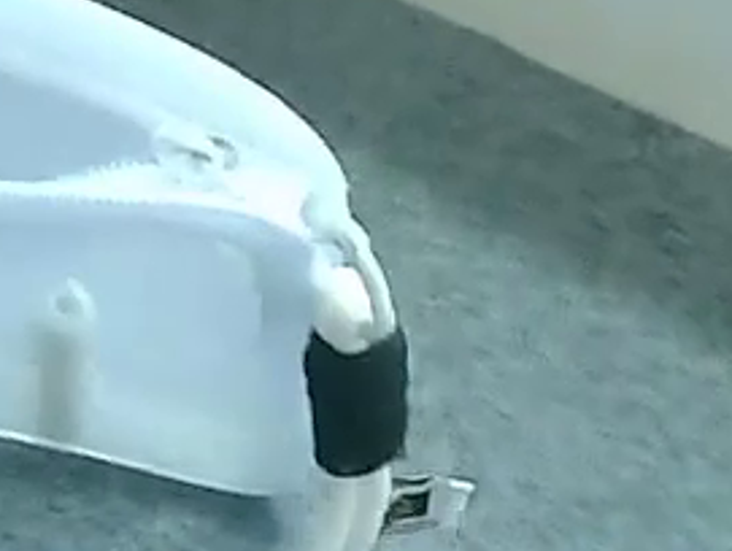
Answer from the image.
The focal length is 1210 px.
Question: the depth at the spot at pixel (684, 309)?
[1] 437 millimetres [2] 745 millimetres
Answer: 1

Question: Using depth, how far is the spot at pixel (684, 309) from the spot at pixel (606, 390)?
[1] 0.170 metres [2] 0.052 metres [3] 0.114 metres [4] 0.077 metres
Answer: 2

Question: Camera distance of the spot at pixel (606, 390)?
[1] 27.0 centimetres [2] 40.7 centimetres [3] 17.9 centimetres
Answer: 2

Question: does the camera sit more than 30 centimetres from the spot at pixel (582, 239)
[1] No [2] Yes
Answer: 2

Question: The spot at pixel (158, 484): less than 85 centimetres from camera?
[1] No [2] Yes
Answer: 2

